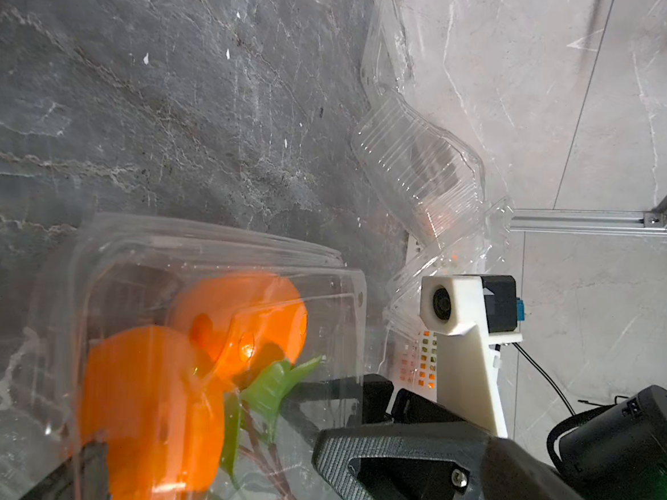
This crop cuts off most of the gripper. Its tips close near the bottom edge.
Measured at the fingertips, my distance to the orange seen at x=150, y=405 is 46 millimeters.
